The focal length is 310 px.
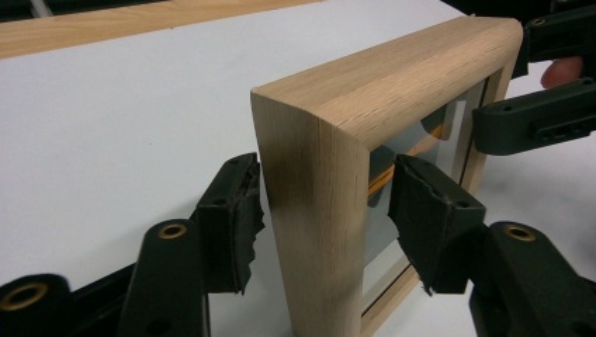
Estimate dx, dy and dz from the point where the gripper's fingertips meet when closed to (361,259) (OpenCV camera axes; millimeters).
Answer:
(8, 17, -30)

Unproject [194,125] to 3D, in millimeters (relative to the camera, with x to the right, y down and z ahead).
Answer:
(-75, -31, 221)

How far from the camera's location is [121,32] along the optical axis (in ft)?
1.03

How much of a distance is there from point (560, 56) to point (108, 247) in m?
0.25

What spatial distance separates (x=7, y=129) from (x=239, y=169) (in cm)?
19.7

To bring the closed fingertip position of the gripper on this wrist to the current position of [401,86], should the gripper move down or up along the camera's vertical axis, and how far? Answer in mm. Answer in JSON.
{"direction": "up", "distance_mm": 28}

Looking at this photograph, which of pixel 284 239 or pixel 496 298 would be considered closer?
pixel 496 298

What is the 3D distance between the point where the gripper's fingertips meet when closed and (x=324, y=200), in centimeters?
4.2

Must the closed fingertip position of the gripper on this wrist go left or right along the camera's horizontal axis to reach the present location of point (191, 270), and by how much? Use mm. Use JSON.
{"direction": "left", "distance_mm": 30}

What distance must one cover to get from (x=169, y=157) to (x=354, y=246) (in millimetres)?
158

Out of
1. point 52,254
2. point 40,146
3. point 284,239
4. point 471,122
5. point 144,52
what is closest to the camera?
point 284,239

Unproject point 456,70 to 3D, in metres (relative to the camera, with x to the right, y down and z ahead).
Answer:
(0.046, -0.028, 0.088)

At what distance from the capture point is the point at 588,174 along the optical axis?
0.865 feet

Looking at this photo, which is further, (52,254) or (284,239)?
(52,254)

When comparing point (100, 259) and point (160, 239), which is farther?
point (100, 259)

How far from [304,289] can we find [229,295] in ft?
0.24

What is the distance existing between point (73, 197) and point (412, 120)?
184mm

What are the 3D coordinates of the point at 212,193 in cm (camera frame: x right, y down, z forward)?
(-2.2, 0.6, 7.7)

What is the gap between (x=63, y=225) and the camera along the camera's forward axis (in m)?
0.16

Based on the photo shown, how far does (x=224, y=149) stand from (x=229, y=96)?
0.194 ft

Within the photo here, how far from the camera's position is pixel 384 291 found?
139 mm

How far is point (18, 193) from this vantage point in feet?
0.55

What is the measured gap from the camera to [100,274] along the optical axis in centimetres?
14.9

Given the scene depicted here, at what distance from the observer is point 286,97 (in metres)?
0.07

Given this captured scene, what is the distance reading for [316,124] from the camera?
64mm

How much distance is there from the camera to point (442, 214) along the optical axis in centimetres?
7.2

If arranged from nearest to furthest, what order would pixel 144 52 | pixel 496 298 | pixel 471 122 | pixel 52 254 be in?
pixel 496 298 → pixel 471 122 → pixel 52 254 → pixel 144 52
